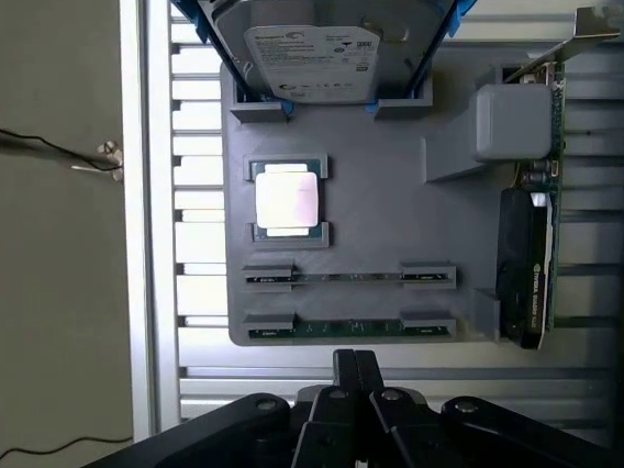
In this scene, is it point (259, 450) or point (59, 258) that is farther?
point (59, 258)

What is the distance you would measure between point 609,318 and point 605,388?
0.177 ft

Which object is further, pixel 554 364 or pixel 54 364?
pixel 54 364

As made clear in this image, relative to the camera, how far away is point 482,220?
12.02 inches

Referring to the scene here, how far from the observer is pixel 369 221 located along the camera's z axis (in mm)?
310

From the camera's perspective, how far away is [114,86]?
45.16 inches

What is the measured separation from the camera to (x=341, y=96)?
283 mm

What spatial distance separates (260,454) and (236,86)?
0.227 meters

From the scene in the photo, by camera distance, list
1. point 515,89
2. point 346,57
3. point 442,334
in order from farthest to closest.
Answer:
point 442,334 → point 346,57 → point 515,89

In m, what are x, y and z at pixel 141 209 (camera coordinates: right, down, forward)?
(-0.126, -0.018, 0.321)

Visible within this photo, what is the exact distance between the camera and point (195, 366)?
0.330 metres

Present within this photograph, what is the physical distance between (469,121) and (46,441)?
149.1 centimetres

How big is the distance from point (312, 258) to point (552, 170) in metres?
0.162

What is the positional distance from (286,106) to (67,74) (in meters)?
1.122

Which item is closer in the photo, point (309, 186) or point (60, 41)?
point (309, 186)

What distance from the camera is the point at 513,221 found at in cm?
25.4

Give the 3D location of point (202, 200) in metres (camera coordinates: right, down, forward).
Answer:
(-0.081, -0.025, 0.322)

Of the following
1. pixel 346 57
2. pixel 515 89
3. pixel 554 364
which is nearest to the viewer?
pixel 515 89

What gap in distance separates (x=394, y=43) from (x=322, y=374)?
23.1 cm

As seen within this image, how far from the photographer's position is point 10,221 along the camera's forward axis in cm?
120.3

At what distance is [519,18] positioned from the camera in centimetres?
30.6

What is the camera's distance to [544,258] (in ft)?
0.764

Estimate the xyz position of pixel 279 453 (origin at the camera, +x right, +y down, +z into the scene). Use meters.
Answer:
(-0.008, 0.051, 0.098)
